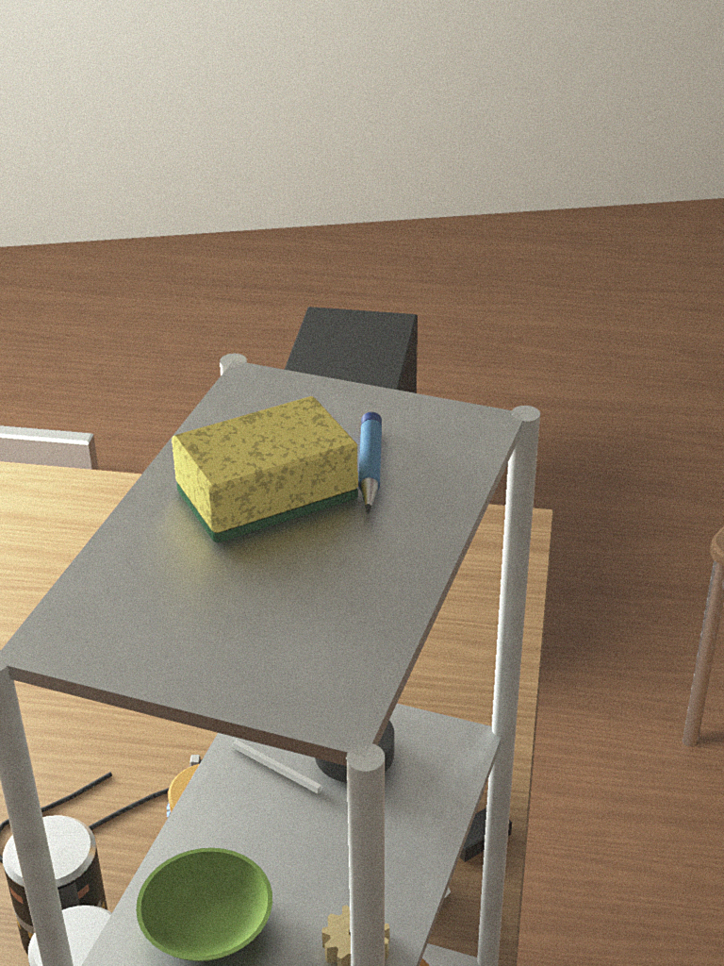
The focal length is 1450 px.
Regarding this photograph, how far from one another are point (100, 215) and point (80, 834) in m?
3.333

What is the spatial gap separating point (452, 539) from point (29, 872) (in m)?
0.290

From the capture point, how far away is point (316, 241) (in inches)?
169.32

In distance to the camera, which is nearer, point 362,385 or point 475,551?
point 362,385

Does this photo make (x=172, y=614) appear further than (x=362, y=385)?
No

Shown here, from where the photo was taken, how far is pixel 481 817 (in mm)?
1297

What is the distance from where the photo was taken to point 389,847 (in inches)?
37.17

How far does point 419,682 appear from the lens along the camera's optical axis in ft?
4.801

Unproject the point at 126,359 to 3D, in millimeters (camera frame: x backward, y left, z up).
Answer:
(-3768, 613, 321)

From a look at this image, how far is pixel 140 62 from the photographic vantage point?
4.026 meters

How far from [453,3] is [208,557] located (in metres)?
3.577

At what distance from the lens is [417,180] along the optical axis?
171.11 inches

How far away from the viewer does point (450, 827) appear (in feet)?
3.139

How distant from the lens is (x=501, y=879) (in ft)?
3.661

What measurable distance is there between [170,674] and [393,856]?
0.311 metres

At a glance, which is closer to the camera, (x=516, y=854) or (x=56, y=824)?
(x=56, y=824)

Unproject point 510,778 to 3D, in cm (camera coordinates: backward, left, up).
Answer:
(-105.1, -10.8, -21.5)

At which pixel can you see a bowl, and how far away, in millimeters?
(204, 904), 904 millimeters
